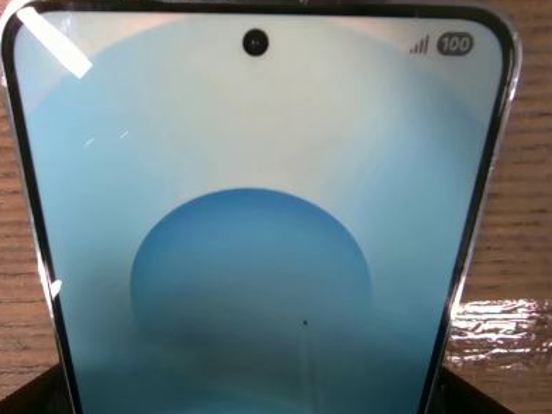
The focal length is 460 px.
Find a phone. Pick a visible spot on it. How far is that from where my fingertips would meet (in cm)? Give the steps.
Where the fingertips would meet: pixel (248, 387), depth ≈ 9.5 cm
Phone: pixel (256, 133), depth ≈ 6.4 cm
Ahead = object depth − fingertip depth = 6.4 − 9.5 = -3.1 cm
Right of the fingertips ≈ 0.2 cm
Down from the fingertips ≈ -4.7 cm
Straight-line distance = √(ahead² + right² + down²) = √((-3.1)² + 0.2² + (-4.7)²) = 5.6 cm
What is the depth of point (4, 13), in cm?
6.6
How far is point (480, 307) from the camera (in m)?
0.088
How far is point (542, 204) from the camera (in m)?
0.079
